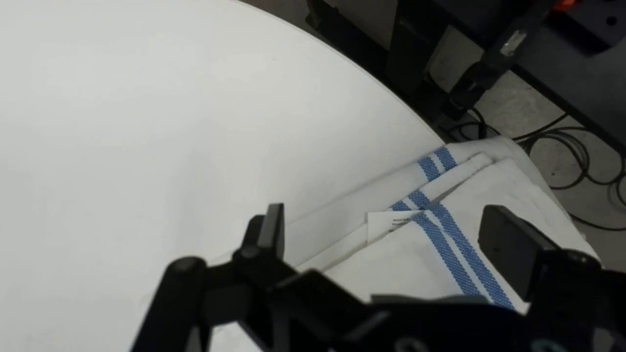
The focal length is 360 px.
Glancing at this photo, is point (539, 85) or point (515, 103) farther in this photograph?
point (515, 103)

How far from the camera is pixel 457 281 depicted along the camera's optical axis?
0.277 m

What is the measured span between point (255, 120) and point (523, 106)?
3.051 feet

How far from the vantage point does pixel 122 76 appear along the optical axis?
0.317 m

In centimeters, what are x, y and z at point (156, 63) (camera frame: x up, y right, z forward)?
(9.8, -13.6, 31.2)

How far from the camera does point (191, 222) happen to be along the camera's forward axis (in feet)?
1.013

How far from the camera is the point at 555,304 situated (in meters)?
0.088

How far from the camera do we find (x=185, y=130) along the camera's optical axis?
1.013ft

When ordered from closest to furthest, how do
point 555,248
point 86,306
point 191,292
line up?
point 191,292 < point 555,248 < point 86,306

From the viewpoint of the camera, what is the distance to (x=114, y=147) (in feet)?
1.045

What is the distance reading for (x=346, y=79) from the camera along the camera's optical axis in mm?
290

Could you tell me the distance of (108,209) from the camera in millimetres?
320

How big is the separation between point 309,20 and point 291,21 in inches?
2.51

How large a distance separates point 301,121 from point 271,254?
0.193 meters

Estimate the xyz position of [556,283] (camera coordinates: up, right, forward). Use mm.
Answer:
(-29, 65, 96)

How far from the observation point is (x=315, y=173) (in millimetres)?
295

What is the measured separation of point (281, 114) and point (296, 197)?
0.071 m

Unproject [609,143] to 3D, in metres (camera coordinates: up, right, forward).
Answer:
(0.024, 0.218, 0.265)

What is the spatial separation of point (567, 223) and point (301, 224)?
19.5cm

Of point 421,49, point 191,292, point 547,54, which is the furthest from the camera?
point 421,49

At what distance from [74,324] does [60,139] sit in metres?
0.170

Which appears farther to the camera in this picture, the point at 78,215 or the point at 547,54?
the point at 78,215

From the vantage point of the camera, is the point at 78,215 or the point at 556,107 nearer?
the point at 78,215
